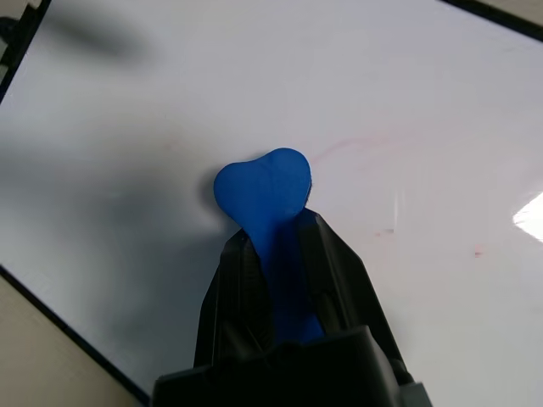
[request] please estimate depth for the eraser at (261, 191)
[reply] 12.8 centimetres from the camera.
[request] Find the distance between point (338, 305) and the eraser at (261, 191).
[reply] The distance is about 5.8 centimetres.
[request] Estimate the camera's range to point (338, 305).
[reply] I'd estimate 8.2 centimetres.
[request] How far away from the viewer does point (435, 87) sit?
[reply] Estimated at 14.8 centimetres.
